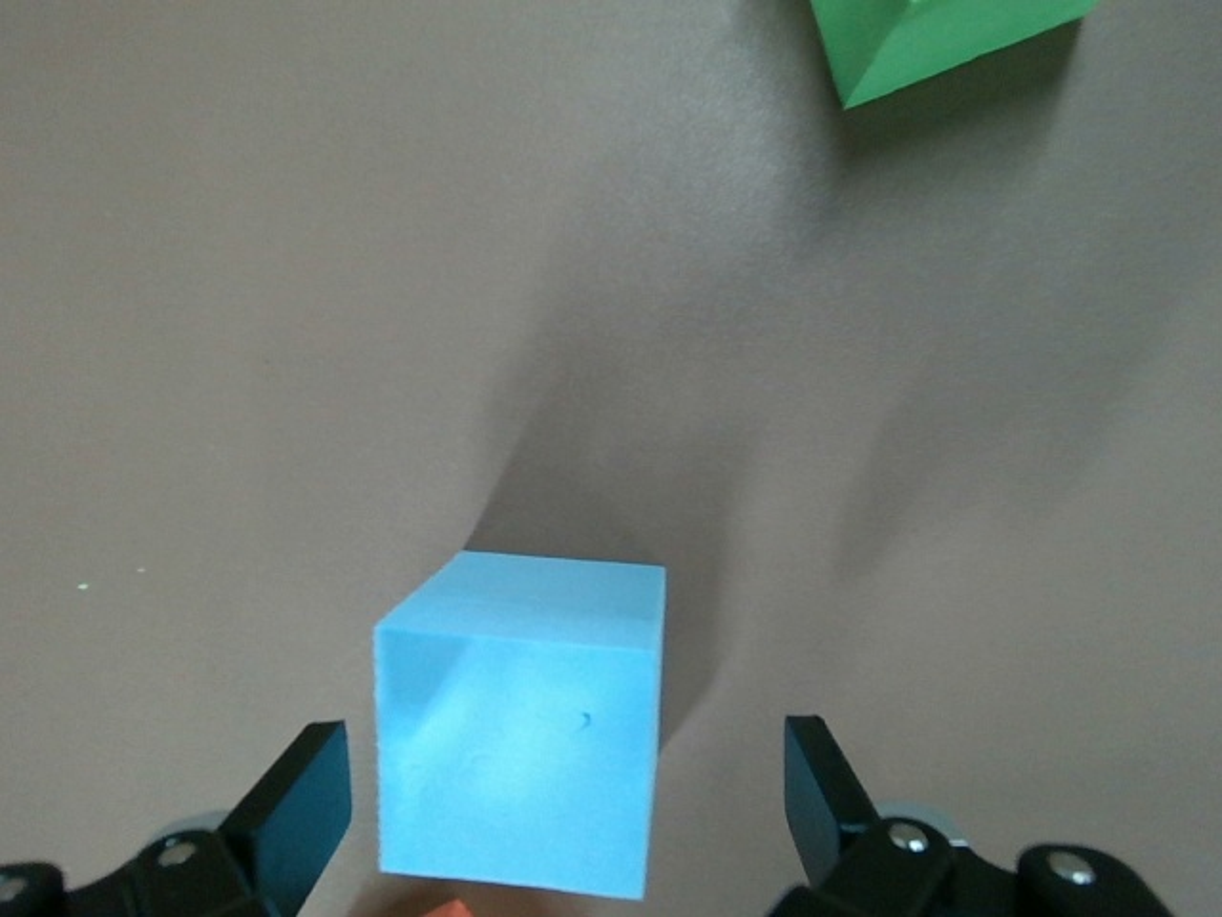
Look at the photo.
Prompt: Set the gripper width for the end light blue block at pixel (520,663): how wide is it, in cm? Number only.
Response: 5.9

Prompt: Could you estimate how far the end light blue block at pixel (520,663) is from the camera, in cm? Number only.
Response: 15.3

